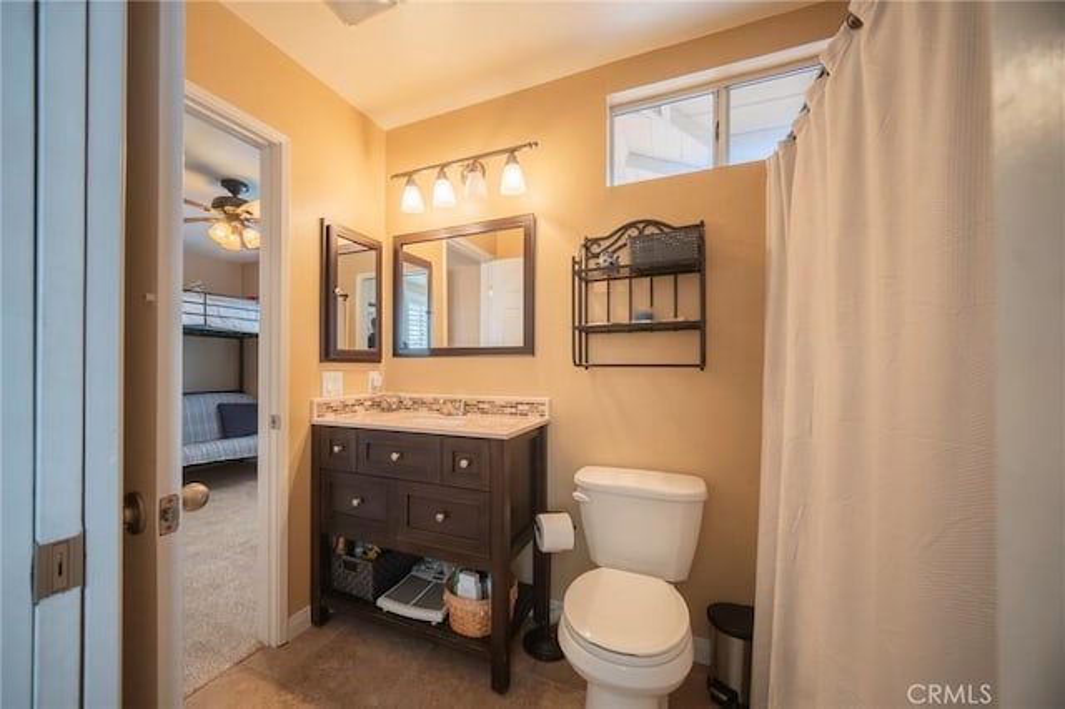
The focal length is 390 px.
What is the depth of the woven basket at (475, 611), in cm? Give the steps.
Opposite edges: (442, 596), (517, 596)
True size ~ 30.1 cm
Apparent size = 517 - 442 = 75 px
Distance = focal length * true size / apparent size = 390 * 30.1 / 75 = 156.5 cm
